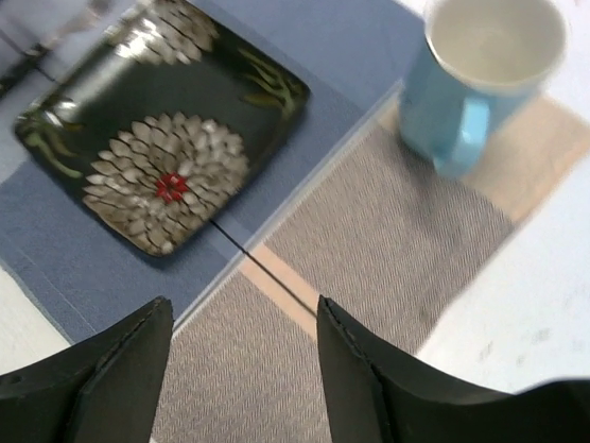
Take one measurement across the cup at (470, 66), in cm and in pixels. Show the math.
True size: about 7.7 cm
Edges: (424, 24), (518, 109)
Size in pixels = sqrt((518 - 424)^2 + (109 - 24)^2) = 127 px
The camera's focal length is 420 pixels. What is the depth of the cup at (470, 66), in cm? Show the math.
Distance from the camera = focal length * true size / size in pixels = 420 * 7.7 / 127 = 25.5 cm
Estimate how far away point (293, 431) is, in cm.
29.6
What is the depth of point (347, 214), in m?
0.33
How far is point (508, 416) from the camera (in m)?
0.04
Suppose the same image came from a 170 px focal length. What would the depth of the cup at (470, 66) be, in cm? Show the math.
Distance from the camera = focal length * true size / size in pixels = 170 * 7.7 / 127 = 10.3 cm
